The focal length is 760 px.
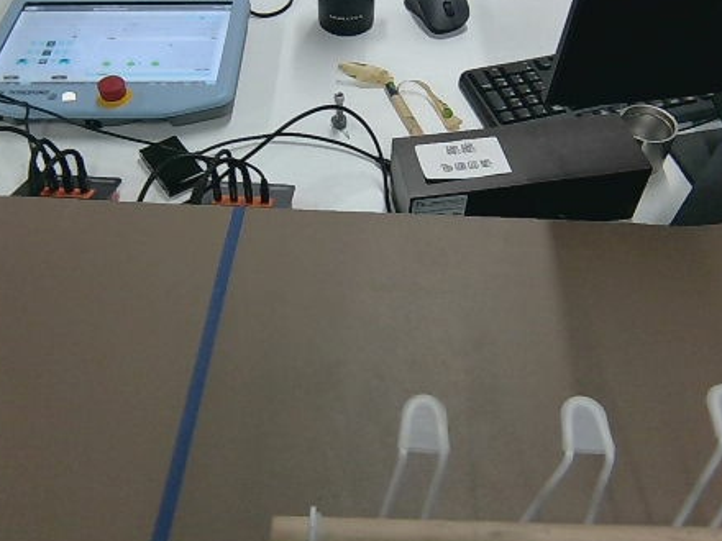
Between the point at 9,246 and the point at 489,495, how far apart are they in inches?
15.57

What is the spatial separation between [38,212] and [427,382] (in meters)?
0.34

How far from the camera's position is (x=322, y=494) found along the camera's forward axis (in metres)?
0.47

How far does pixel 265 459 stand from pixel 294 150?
404 millimetres

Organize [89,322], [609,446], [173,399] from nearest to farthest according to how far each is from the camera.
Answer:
[609,446] → [173,399] → [89,322]

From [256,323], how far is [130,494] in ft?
0.46

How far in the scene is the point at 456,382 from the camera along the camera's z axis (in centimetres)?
51.2

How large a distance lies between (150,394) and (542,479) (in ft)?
0.84

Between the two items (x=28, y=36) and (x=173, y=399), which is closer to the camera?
(x=173, y=399)

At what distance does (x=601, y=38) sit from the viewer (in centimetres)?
58.5

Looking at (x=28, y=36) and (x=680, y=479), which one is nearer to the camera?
(x=680, y=479)

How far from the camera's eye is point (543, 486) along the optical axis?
0.47 meters

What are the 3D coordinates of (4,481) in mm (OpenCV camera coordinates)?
(-217, 128, 466)

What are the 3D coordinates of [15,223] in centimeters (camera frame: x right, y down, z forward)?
(-27.3, -3.7, 59.2)

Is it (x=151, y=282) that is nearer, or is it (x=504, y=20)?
(x=151, y=282)

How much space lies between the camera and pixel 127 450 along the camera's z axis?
1.573 feet

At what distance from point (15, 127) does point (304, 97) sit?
31.5cm

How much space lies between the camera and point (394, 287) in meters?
0.56

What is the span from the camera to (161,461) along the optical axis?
1.559 ft

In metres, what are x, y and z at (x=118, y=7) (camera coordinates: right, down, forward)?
(-0.297, -0.323, 0.908)

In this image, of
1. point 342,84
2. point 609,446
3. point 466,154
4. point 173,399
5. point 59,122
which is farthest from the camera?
point 342,84

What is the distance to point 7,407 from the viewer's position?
49.6cm

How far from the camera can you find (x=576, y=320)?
21.43 inches
